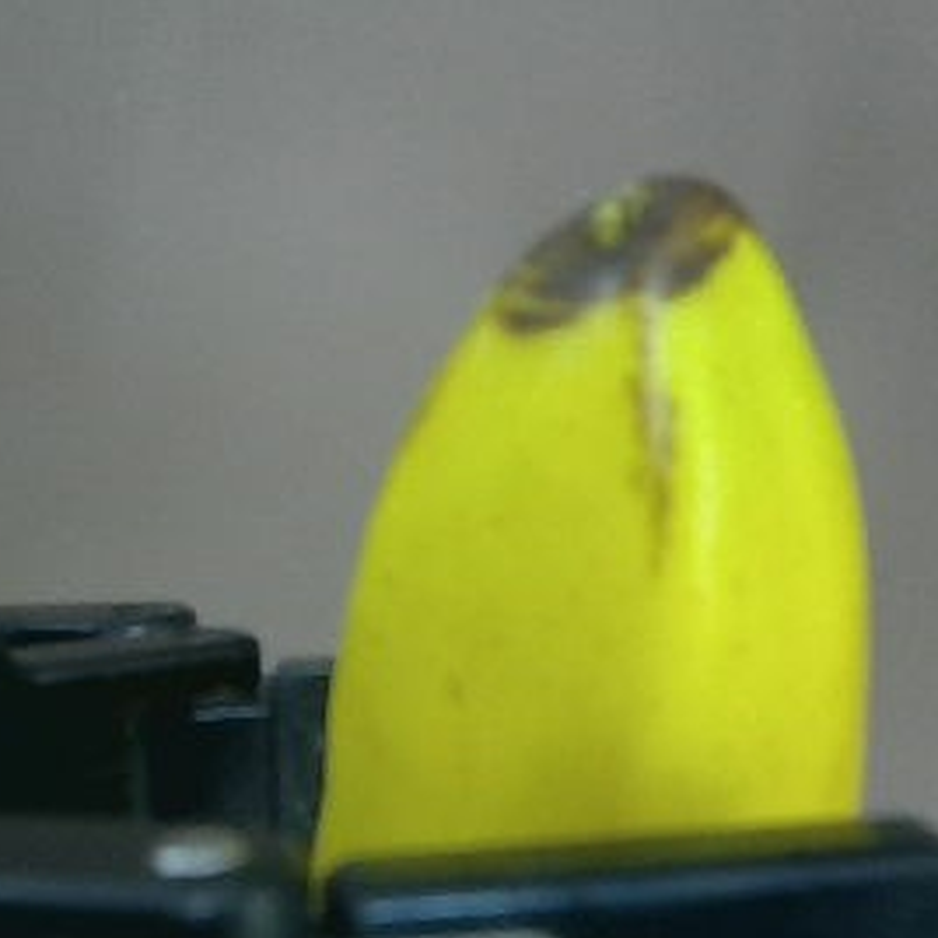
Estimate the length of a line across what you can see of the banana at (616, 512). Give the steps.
Physical size ~ 3.6 cm
Endpoints: (364, 541), (854, 486)
Apparent size = sqrt((854 - 364)**2 + (541 - 486)**2) = 493 px
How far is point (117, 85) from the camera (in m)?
0.41
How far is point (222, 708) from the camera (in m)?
0.15
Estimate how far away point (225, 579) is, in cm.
40.0
